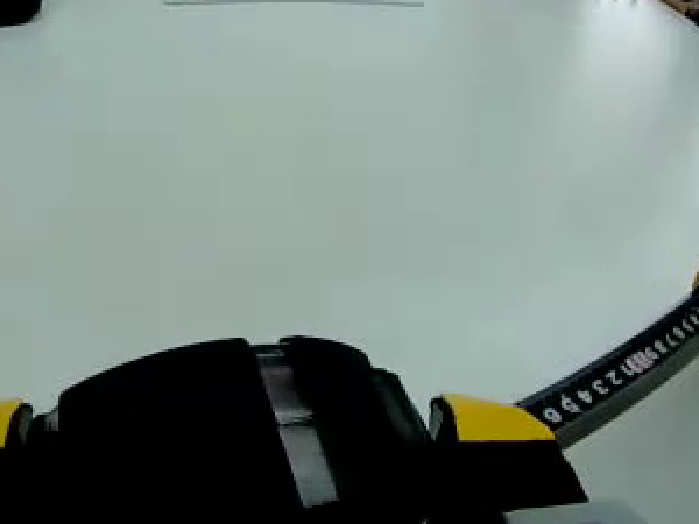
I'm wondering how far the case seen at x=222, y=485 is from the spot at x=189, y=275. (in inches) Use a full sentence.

The distance from the spot at x=189, y=275 to the case seen at x=222, y=485 is 5.6 inches.

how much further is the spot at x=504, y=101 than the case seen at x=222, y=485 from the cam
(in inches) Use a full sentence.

The offset in depth of the spot at x=504, y=101 relative to the case seen at x=222, y=485 is 12.2 inches.

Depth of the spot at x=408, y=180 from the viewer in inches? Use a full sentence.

As far as I can tell, the spot at x=408, y=180 is 10.9 inches from the camera.

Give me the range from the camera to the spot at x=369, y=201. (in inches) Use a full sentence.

The distance from the camera to the spot at x=369, y=201 comes out to 10.1 inches.

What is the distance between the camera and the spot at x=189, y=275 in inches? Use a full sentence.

As far as I can tell, the spot at x=189, y=275 is 7.9 inches from the camera.

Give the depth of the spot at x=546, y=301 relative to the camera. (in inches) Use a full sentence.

As far as I can tell, the spot at x=546, y=301 is 9.1 inches from the camera.

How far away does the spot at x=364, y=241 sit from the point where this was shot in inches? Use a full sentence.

The distance from the camera to the spot at x=364, y=241 is 9.3 inches.

